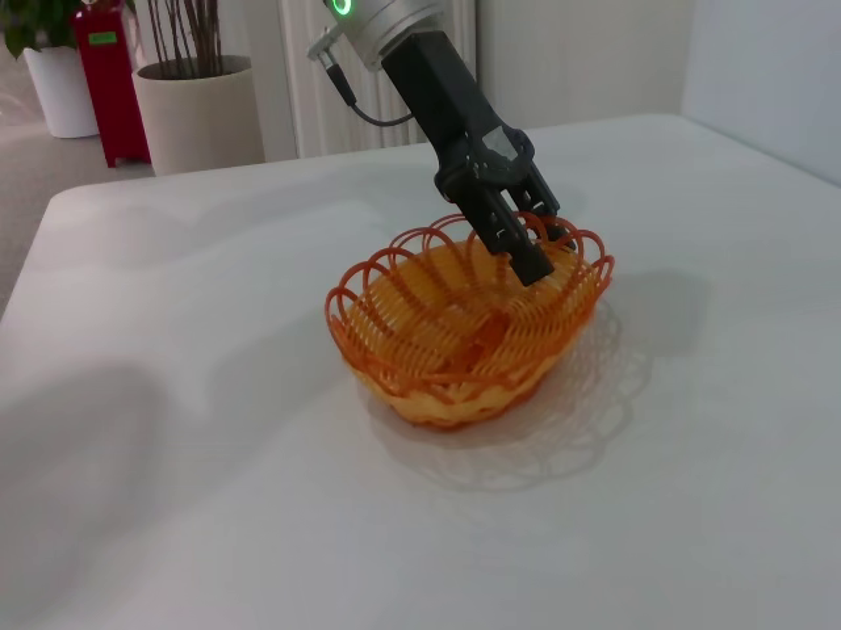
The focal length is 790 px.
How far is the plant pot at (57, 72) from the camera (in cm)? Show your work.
Real size: about 34.9 cm
Edges: (49, 48), (75, 137)
Apparent size = sqrt((75 - 49)^2 + (137 - 48)^2) = 93 px
Distance = focal length * real size / apparent size = 790 * 34.9 / 93 = 296.5 cm
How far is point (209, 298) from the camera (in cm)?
49.4
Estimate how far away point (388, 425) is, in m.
0.37
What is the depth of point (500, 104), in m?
1.47
